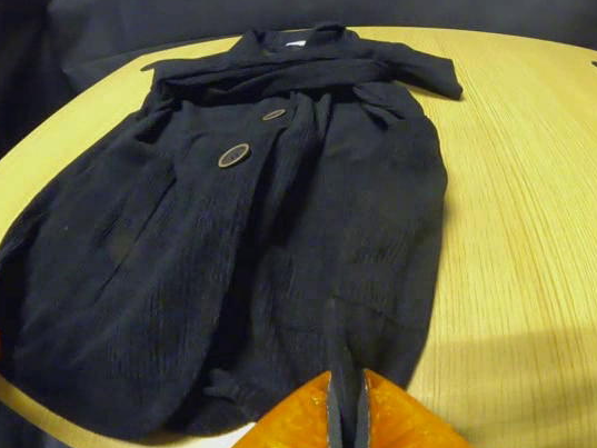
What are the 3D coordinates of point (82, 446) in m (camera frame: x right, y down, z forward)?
(-0.121, 0.128, 0.132)

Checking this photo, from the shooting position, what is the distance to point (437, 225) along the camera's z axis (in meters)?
0.196

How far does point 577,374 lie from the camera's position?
12.2 centimetres

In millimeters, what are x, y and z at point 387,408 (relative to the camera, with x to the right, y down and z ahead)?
(29, 71, 107)

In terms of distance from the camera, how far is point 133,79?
57.3cm

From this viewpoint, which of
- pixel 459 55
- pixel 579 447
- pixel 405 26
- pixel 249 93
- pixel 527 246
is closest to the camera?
pixel 579 447

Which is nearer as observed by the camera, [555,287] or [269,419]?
[269,419]

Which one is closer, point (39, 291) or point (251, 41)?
point (39, 291)

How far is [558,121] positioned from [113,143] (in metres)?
0.443

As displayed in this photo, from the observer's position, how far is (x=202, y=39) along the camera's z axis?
849 mm

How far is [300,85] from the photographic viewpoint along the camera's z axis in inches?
13.45

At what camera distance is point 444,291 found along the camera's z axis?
0.173 m

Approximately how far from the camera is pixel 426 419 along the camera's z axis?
0.097 metres

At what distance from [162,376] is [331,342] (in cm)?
8.1

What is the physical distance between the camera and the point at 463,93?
13.56 inches

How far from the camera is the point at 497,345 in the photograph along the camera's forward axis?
0.476 feet

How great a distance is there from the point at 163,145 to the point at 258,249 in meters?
0.193

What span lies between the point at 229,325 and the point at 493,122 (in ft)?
0.963

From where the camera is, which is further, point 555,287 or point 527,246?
point 527,246

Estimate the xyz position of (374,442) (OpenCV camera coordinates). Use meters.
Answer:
(0.020, 0.072, 0.087)

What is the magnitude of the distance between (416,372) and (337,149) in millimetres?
194

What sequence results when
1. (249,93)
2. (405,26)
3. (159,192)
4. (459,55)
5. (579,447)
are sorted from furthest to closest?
(405,26) → (459,55) → (249,93) → (159,192) → (579,447)

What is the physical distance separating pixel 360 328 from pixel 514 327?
0.254 ft
